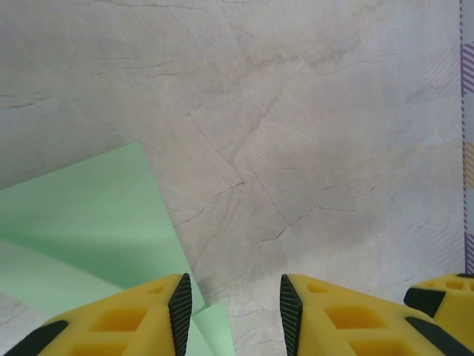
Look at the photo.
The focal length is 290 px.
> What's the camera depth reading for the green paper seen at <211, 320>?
about 184 millimeters
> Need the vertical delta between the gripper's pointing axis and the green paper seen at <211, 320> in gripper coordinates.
89 millimeters down
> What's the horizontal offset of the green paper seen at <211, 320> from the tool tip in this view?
14 millimeters left
